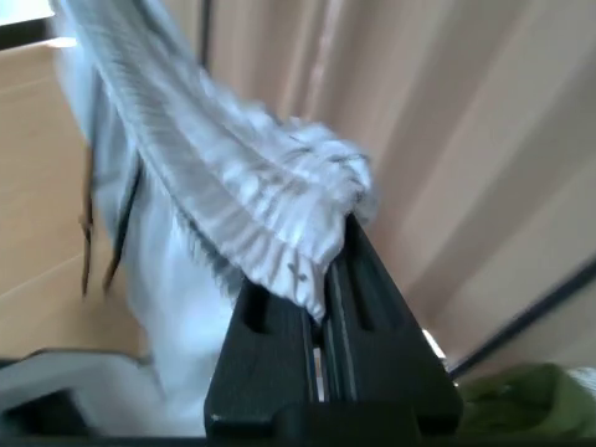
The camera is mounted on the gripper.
How far is it from pixel 565,167 over to pixel 30,311?
(A) 1150 mm
(B) 259 mm
(C) 2426 mm
(D) 545 mm
Answer:
(A)
Which one is deeper in the image, pixel 493,184 or pixel 21,196?
(A) pixel 21,196
(B) pixel 493,184
Answer:
(A)
Relative to pixel 113,370, how far back does pixel 365,102 sit?
(A) 295 mm
(B) 64 mm
(C) 30 mm
(D) 137 mm
Answer:
(D)
Need to know if pixel 61,160 is further from the camera than pixel 30,311.
(A) No
(B) Yes
Answer:
(B)
